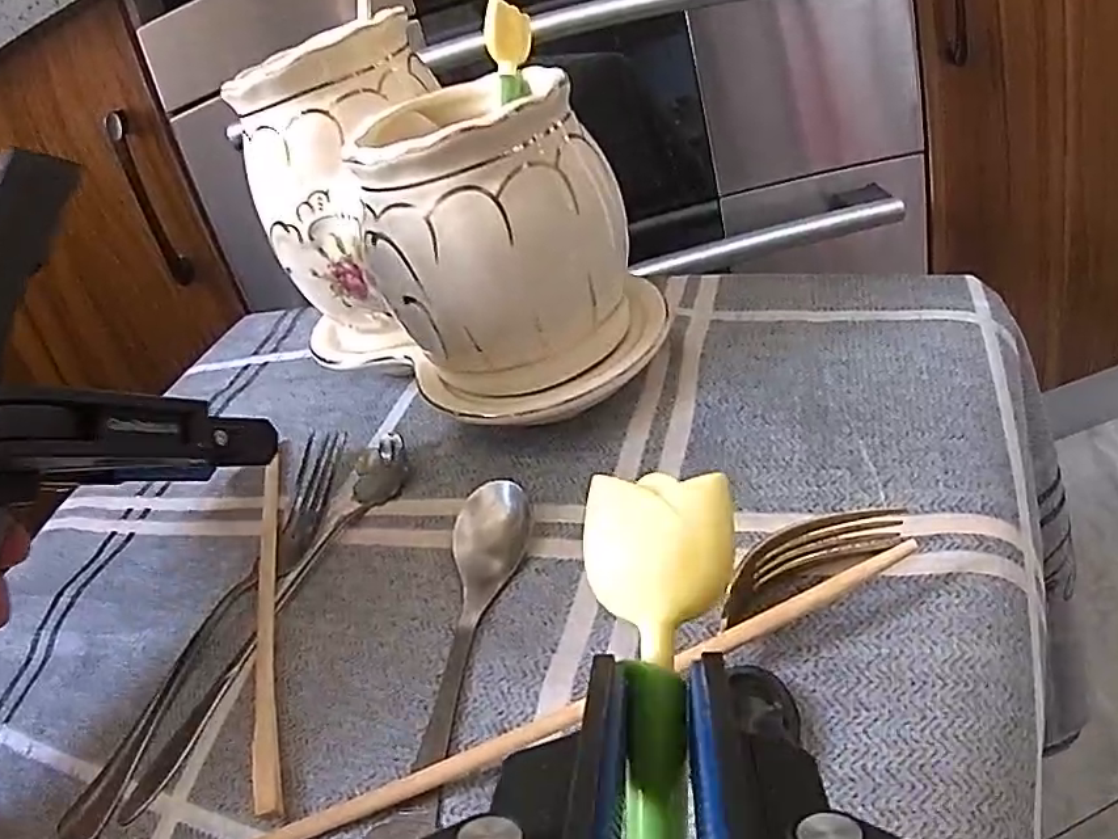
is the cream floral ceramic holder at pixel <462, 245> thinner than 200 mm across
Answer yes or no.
Yes.
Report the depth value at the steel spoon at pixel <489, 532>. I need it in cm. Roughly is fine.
24 cm or so.
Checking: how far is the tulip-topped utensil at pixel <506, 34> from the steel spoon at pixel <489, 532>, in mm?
~177 mm
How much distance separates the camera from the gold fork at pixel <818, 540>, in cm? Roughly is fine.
21 cm or so.
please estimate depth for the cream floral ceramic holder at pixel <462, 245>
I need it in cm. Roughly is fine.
23 cm.
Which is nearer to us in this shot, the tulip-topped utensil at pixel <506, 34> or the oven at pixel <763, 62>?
The tulip-topped utensil is nearer.
